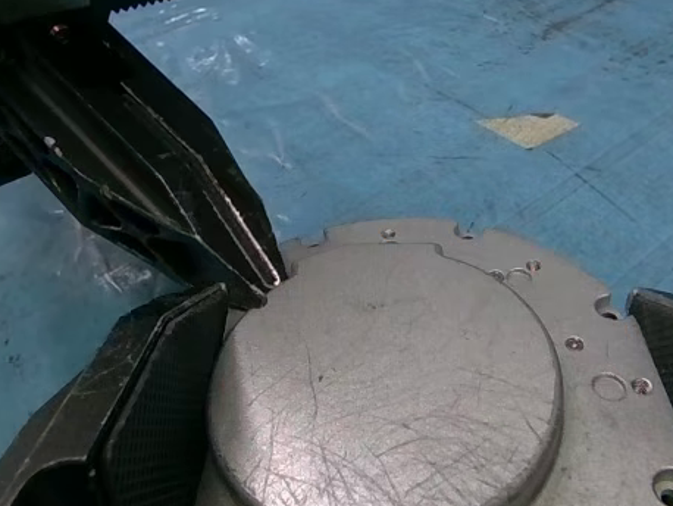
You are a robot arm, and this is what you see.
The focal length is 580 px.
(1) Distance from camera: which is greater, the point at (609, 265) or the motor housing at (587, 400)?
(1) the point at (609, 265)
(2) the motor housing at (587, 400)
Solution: (1) the point at (609, 265)
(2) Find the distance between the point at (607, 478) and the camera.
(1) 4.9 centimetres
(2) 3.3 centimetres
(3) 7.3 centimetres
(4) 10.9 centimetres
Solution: (3) 7.3 centimetres
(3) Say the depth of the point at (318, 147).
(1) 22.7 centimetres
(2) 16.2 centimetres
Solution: (1) 22.7 centimetres
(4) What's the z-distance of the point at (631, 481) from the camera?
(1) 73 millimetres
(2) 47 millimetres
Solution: (1) 73 millimetres
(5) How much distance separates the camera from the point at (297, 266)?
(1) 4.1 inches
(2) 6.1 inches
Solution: (1) 4.1 inches
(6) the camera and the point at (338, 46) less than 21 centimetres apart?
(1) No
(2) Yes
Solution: (1) No
